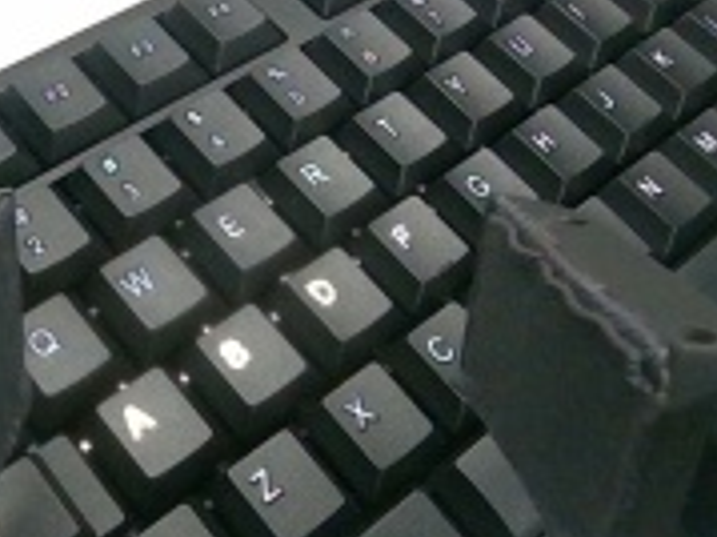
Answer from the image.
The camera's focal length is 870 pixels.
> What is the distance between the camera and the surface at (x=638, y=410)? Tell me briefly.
The surface at (x=638, y=410) has a depth from the camera of 8.0cm.
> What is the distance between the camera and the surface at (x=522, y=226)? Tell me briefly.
The surface at (x=522, y=226) has a depth from the camera of 10.2cm.
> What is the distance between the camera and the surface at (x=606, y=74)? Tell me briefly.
The surface at (x=606, y=74) has a depth from the camera of 18.7cm.
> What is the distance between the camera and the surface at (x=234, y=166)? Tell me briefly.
The surface at (x=234, y=166) has a depth from the camera of 15.3cm.
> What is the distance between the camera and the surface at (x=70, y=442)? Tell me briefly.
The surface at (x=70, y=442) has a depth from the camera of 12.0cm.
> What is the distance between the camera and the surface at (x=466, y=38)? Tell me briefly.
The surface at (x=466, y=38) has a depth from the camera of 18.7cm.
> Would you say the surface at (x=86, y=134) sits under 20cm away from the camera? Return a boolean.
true
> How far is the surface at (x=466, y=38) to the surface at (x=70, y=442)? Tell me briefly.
The Euclidean distance from the surface at (x=466, y=38) to the surface at (x=70, y=442) measures 11.6cm.
